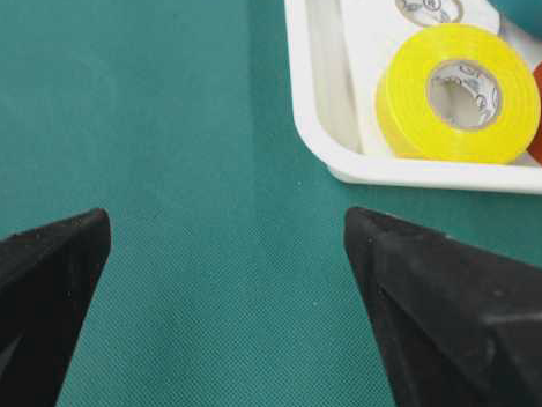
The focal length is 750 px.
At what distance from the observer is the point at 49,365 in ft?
0.408

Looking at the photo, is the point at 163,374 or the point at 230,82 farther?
the point at 230,82

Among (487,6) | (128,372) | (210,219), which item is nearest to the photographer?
(128,372)

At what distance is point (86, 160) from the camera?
33.0 centimetres

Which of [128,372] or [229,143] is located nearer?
[128,372]

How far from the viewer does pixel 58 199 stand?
316mm

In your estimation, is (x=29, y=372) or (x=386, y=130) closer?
(x=29, y=372)

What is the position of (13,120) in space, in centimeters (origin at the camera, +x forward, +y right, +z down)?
(33.6, -11.7, -3.8)

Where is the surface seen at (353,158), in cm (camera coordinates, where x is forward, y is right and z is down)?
(30.2, 3.3, -1.8)

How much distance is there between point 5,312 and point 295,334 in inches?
8.05

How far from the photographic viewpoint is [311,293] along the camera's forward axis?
0.311m

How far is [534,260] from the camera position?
340mm

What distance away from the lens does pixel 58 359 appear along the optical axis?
128 millimetres

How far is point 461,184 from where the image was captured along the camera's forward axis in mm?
310

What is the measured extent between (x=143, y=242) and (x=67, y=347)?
0.180 m

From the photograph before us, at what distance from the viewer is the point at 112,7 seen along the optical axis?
1.274 ft

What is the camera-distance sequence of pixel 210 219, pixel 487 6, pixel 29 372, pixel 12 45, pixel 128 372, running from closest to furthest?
pixel 29 372
pixel 128 372
pixel 210 219
pixel 12 45
pixel 487 6

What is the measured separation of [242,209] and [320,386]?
0.277 feet

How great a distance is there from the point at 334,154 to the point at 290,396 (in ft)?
0.314

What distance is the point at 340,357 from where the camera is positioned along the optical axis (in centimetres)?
29.7

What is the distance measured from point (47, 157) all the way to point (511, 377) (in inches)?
10.96

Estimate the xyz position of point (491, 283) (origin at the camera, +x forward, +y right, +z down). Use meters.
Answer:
(0.101, 0.029, 0.011)

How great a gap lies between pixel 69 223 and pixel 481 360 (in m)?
0.079
